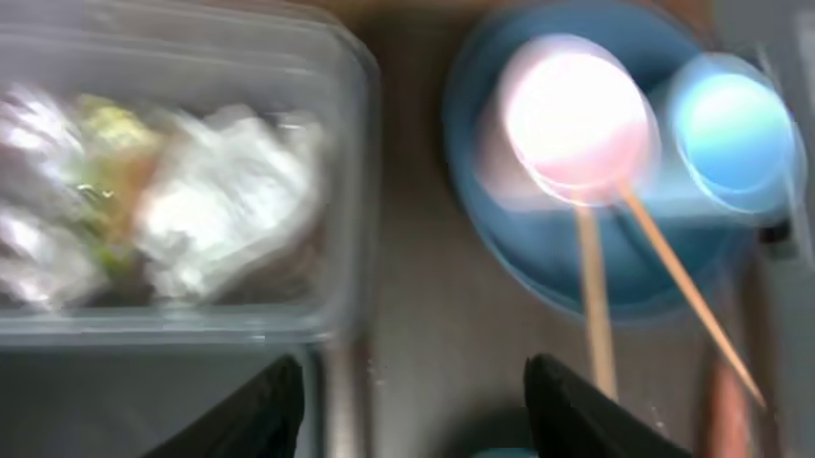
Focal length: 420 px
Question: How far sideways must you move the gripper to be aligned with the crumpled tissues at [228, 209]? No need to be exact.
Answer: left by 0.10 meters

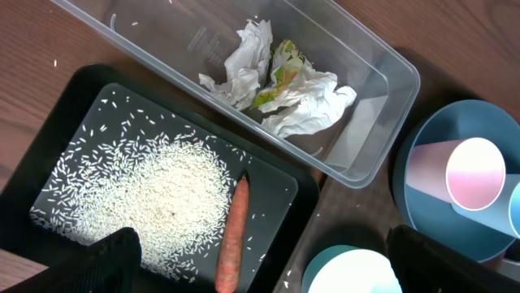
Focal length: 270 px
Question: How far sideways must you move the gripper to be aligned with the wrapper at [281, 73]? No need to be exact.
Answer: right by 0.02 meters

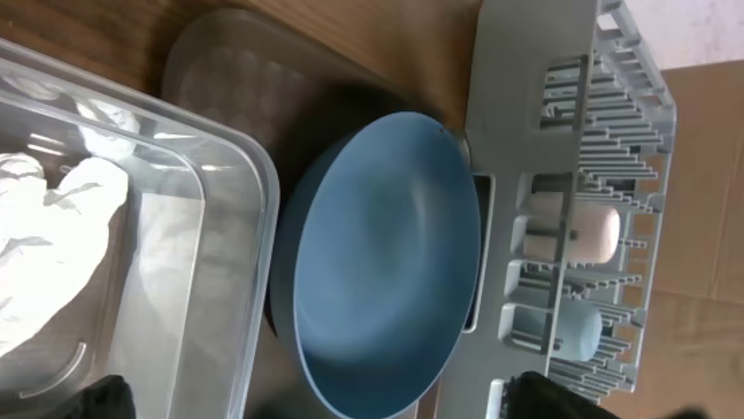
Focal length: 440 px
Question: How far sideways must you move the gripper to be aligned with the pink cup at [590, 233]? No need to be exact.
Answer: right by 0.26 meters

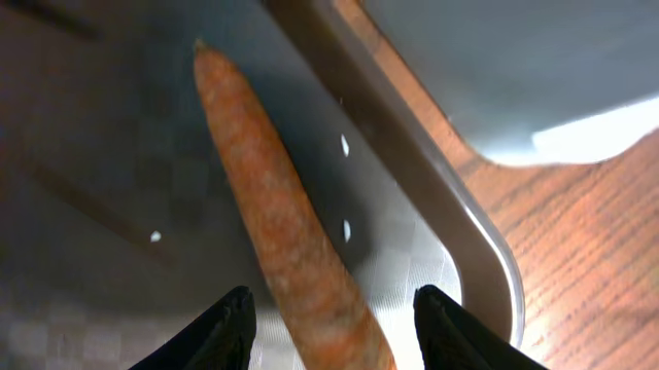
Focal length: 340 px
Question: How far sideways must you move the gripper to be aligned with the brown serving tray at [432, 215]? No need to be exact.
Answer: right by 0.04 meters

